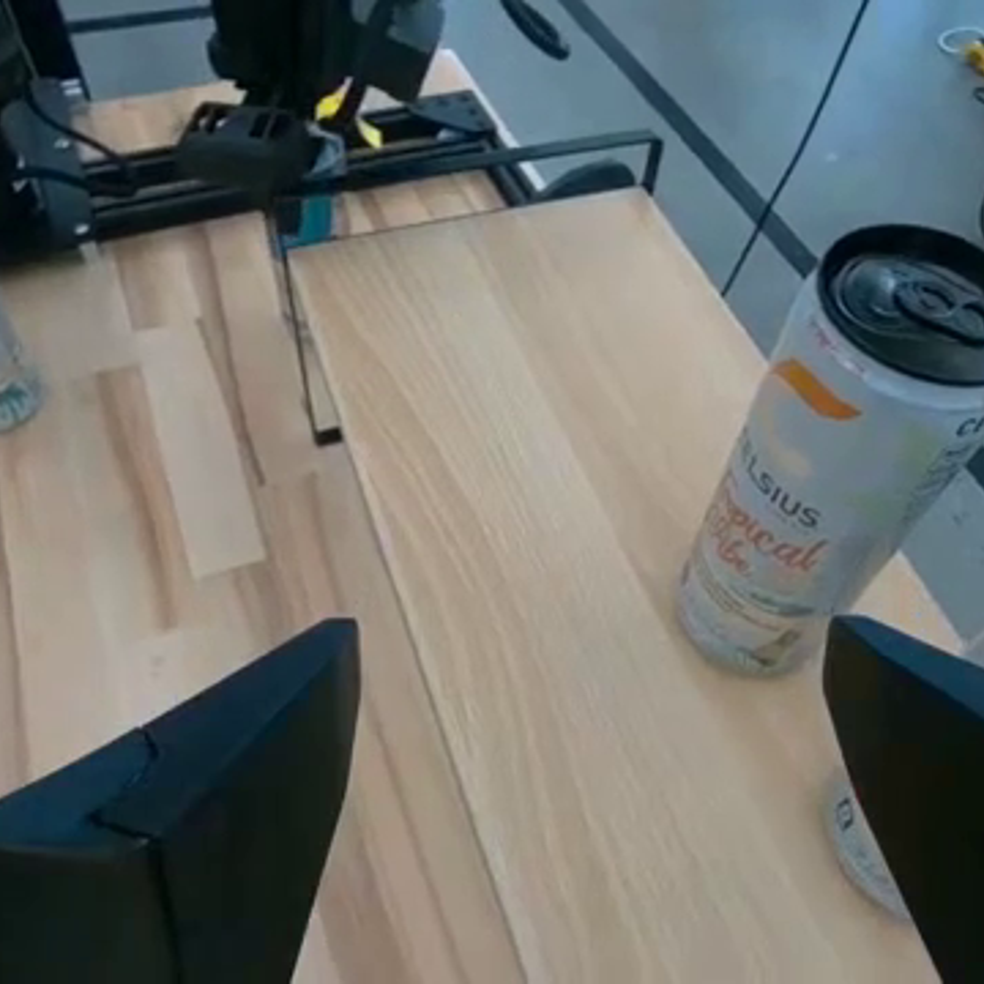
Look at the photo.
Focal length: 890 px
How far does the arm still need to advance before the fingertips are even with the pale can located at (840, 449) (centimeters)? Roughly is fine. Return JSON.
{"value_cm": 11}

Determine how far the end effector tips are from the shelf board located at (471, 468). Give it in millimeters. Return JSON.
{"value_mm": 262}

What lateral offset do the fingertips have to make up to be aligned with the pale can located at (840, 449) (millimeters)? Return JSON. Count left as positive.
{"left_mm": -69}

